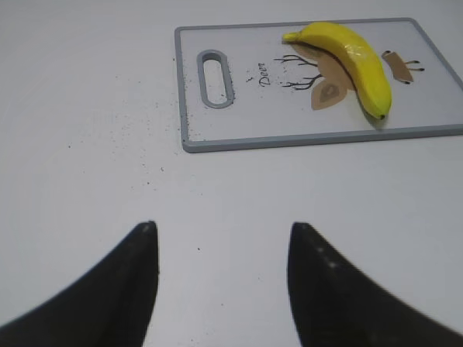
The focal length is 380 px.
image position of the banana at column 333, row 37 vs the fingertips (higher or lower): higher
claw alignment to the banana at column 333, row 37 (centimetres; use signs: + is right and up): [+14, +4]
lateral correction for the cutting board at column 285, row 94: right
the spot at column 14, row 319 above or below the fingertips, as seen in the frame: below
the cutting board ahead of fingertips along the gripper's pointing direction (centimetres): 36
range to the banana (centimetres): 48
